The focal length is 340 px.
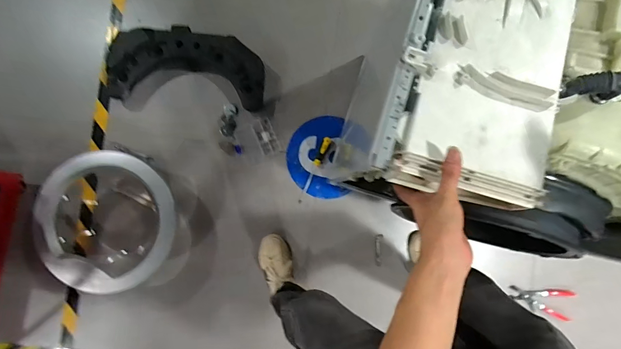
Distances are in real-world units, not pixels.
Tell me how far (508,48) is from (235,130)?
901 mm

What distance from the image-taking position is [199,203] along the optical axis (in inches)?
45.01

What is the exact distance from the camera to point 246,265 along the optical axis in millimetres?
1205

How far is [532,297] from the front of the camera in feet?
3.781

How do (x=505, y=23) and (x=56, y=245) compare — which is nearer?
(x=505, y=23)

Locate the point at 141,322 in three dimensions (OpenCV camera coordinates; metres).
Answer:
(-0.561, 0.494, 1.118)

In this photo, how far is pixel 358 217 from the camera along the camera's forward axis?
1.173m

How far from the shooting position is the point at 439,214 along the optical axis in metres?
0.360

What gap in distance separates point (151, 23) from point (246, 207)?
68.5 centimetres

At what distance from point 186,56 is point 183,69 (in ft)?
0.137

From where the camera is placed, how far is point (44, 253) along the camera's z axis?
0.990 m

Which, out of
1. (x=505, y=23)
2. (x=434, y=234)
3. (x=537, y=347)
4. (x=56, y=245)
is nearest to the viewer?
(x=434, y=234)

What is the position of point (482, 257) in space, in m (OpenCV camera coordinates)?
(0.601, 0.290, 1.174)

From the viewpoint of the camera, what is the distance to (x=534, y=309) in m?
1.141

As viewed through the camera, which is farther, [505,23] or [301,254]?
[301,254]

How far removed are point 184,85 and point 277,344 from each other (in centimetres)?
95.3

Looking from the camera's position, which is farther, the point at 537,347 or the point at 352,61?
the point at 352,61

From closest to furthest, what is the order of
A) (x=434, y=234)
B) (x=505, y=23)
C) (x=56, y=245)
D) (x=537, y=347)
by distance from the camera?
1. (x=434, y=234)
2. (x=505, y=23)
3. (x=537, y=347)
4. (x=56, y=245)

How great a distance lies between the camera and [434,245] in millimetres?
355

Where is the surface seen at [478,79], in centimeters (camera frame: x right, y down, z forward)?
(19.6, -11.1, 39.2)

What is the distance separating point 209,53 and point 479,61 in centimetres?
92.5

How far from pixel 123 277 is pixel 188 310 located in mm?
237

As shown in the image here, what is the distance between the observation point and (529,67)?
1.328ft
